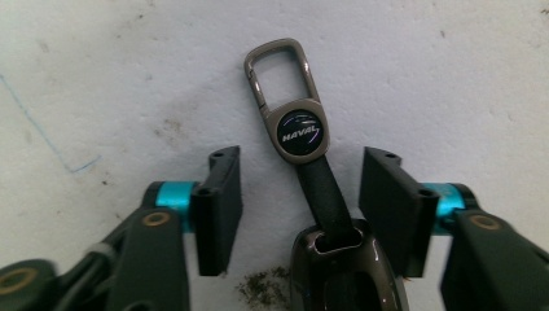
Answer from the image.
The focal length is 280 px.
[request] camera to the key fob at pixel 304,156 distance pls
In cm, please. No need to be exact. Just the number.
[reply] 10
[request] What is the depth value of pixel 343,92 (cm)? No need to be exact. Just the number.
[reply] 10
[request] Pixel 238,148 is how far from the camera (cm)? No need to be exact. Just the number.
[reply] 10
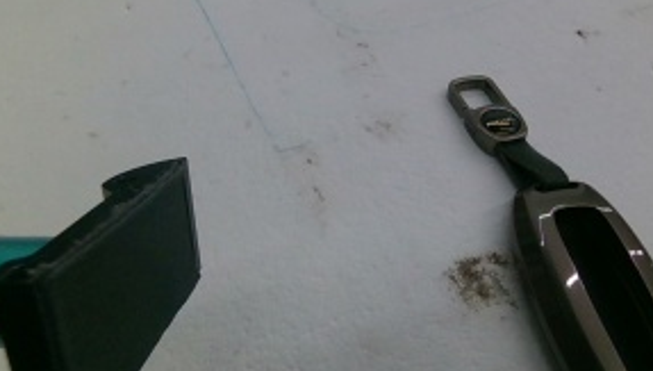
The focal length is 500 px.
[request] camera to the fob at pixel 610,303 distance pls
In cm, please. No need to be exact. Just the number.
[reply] 14
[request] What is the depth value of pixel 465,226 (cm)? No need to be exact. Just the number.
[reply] 17
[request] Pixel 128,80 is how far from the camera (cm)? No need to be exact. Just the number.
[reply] 22
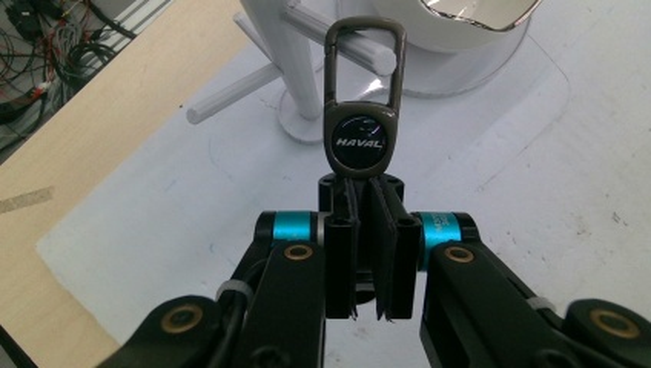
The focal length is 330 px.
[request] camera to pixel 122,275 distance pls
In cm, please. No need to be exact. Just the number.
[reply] 30
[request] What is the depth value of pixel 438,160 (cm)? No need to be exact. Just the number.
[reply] 30
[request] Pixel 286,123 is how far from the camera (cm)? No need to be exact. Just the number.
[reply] 29
